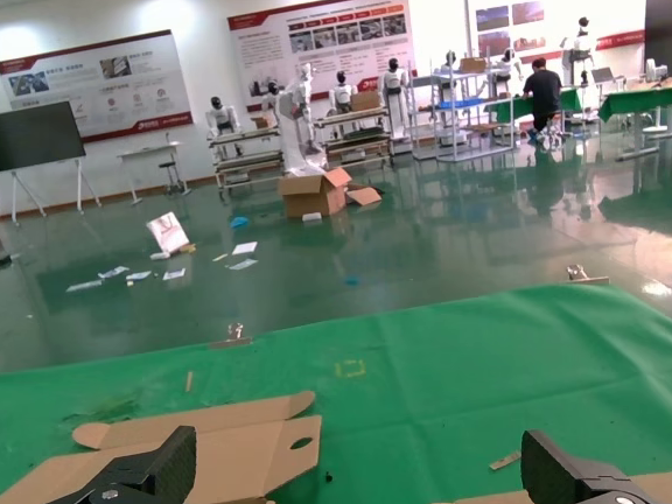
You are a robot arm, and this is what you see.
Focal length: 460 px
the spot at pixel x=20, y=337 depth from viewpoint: 292 cm.
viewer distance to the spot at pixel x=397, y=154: 668 cm.
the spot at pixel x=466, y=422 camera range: 50 cm.
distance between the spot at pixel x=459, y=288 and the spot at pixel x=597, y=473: 264 cm.
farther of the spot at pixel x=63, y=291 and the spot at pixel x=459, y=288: The spot at pixel x=63, y=291.
